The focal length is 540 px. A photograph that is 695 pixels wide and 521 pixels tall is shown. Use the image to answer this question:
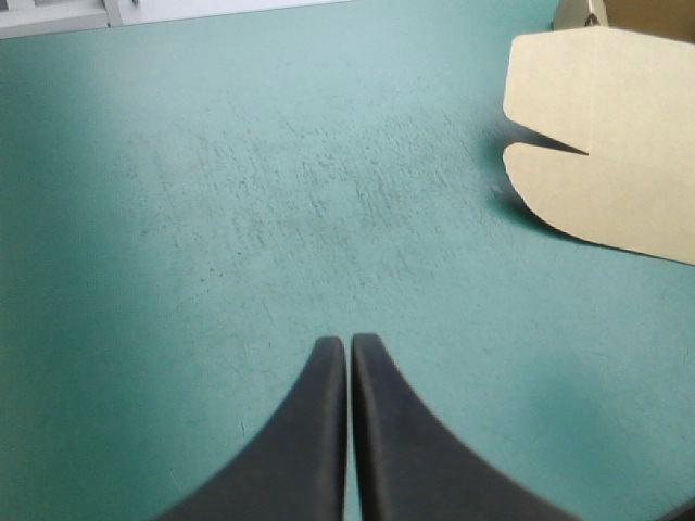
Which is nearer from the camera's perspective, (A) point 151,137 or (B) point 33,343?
(B) point 33,343

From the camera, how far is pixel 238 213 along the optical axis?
1.772ft

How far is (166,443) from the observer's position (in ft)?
1.290

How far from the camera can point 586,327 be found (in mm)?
491

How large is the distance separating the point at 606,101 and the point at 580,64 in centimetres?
5.5

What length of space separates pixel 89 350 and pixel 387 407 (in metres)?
0.412

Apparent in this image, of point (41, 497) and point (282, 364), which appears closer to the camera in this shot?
point (41, 497)

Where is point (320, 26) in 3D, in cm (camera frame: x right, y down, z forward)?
(-3.2, -30.1, 78.1)

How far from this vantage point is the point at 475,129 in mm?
661

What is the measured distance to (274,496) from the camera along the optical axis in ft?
0.205

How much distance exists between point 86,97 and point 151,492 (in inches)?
18.04

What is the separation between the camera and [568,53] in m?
0.639

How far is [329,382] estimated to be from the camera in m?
0.094

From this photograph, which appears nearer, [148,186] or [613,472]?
[613,472]

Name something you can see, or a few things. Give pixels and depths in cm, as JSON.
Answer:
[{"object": "cover", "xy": [619, 141], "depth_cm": 59.8}]

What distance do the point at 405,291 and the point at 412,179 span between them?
0.151 metres

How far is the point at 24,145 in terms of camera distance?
0.573 metres

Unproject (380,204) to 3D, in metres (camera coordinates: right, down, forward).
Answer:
(0.039, -0.031, 0.566)
